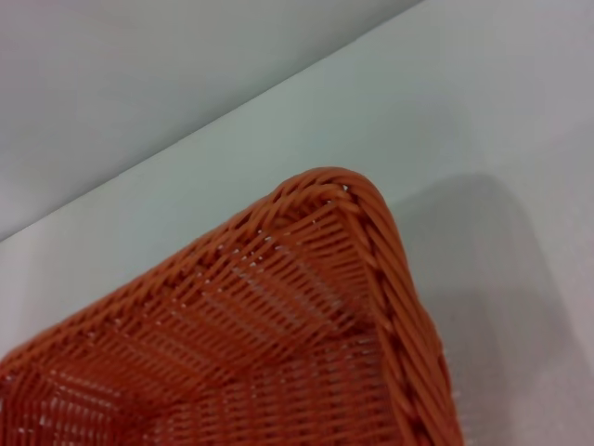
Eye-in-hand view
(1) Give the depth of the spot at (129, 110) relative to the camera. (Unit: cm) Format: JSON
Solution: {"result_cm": 49.6}
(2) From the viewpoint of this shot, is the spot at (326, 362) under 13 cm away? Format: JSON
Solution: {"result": false}
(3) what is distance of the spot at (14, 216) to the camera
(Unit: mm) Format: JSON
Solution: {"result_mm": 646}
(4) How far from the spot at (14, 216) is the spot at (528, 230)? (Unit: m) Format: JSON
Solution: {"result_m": 0.573}
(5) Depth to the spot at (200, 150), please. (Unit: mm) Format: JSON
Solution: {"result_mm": 498}
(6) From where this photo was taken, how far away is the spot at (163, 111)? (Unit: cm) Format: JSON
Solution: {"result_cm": 50.0}
